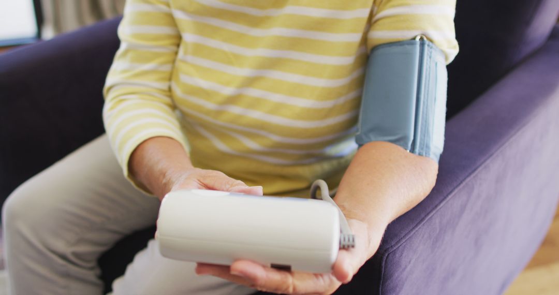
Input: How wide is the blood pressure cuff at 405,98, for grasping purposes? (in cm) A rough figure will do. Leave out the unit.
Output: 11
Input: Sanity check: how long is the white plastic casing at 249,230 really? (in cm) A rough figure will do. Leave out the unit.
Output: 16
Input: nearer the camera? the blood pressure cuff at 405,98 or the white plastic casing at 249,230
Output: white plastic casing
